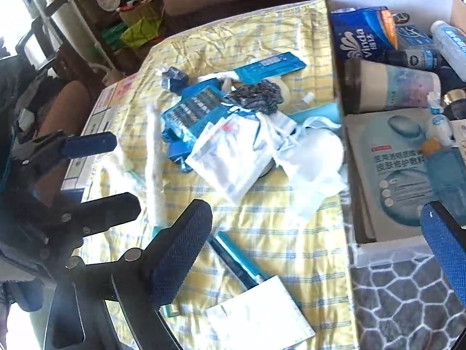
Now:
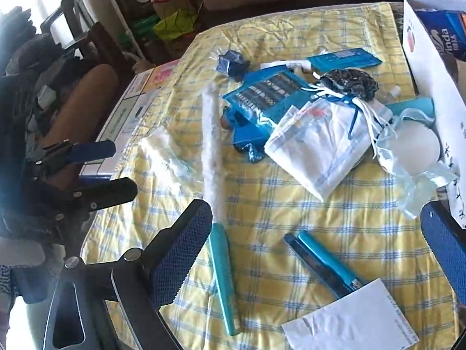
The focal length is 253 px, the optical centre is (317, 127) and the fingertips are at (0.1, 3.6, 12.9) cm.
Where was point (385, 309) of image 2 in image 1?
[284, 303]
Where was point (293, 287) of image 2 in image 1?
[213, 279]
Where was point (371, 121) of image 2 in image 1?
[272, 134]
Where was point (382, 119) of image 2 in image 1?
[282, 131]
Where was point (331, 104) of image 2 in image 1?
[240, 118]
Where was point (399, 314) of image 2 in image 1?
[295, 309]
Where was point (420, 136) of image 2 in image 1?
[322, 144]
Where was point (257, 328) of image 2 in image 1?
[190, 313]
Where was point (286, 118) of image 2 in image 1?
[204, 134]
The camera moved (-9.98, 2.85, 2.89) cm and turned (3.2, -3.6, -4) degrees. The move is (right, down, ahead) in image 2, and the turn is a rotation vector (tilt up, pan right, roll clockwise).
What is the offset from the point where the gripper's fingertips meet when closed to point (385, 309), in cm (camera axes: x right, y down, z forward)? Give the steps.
Match in image 1: (284, 303)
Lens distortion: too large to triangulate
Depth: about 18.6 cm
Right of the camera: about 6.4 cm
Down from the camera: about 17.0 cm
Offset = (right, down, depth) - fingertips = (6.4, 17.0, 18.6) - (0.1, 3.6, 12.9) = (6.3, 13.4, 5.7) cm
Between the fingers? no
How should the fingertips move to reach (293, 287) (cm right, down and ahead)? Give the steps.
Match in image 1: (213, 279)
Lens distortion: too large to triangulate
Depth: about 21.9 cm
Right of the camera: about -2.4 cm
Down from the camera: about 16.1 cm
Offset = (right, down, depth) - fingertips = (-2.4, 16.1, 21.9) - (0.1, 3.6, 12.9) = (-2.5, 12.5, 9.0) cm
Between the fingers? no
